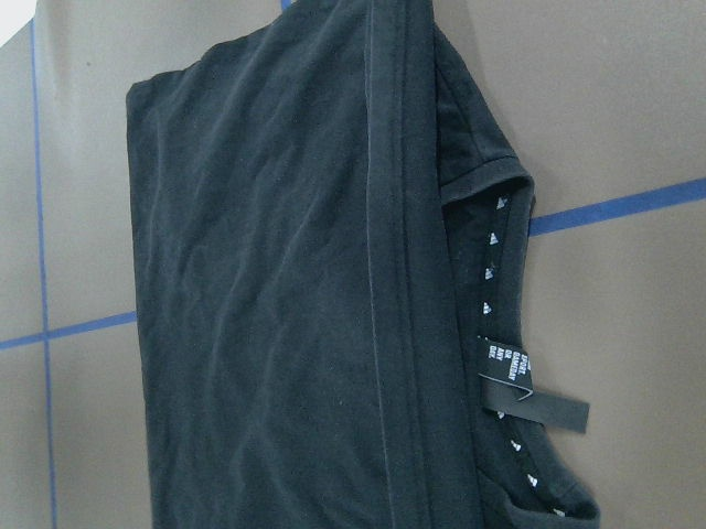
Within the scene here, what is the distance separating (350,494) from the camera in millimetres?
309

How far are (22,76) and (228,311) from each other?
1.293 ft

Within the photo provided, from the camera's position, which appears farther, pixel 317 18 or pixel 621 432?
pixel 317 18

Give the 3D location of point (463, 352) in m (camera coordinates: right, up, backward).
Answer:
(0.061, -0.050, -0.285)

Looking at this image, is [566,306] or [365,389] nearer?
[566,306]

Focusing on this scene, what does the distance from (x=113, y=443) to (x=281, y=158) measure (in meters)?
0.278

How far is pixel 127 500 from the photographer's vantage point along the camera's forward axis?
411mm

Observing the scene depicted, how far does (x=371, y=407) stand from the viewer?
306 mm

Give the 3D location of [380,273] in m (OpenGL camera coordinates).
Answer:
(0.014, -0.006, -0.282)

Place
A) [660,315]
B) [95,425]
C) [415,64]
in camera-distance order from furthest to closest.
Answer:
[95,425]
[415,64]
[660,315]

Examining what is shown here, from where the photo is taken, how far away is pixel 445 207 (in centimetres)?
29.8

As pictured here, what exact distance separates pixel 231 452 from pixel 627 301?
0.271m

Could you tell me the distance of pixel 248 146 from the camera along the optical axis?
1.258 ft

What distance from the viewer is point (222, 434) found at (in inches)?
14.35

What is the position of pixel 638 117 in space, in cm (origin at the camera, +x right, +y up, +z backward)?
(14.6, 7.5, -26.2)

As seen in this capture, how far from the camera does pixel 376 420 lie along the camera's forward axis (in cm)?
30.3

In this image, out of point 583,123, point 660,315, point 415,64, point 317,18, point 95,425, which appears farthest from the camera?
point 95,425

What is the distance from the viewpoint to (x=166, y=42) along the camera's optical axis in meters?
0.444

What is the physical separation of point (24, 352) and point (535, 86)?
19.98 inches

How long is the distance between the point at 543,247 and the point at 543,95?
0.280 feet

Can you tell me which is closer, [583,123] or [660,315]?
[660,315]

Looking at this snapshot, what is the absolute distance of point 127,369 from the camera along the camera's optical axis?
1.399 feet

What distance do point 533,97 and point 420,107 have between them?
63 millimetres
